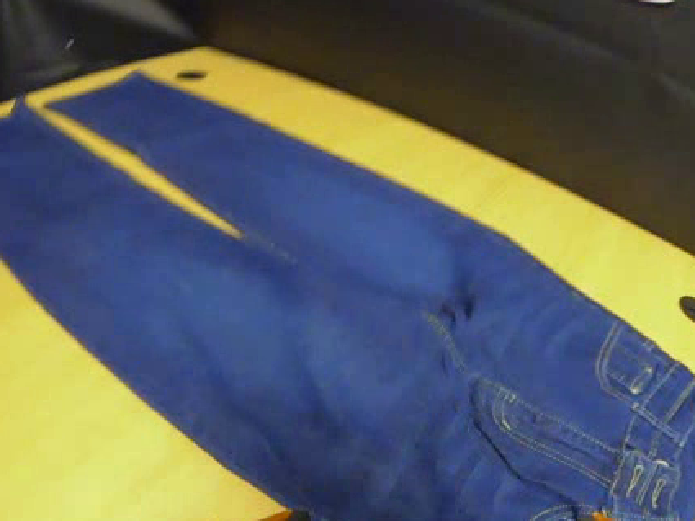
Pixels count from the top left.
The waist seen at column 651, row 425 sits 35.2 centimeters from the camera.
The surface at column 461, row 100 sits 64.8 centimeters from the camera.
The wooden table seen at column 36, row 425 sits 29.0 centimeters from the camera.
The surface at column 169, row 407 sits 32.2 centimeters from the camera.
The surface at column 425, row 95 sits 67.9 centimeters from the camera.
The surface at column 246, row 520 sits 26.5 centimeters from the camera.
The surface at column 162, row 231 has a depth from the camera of 47.8 centimeters.
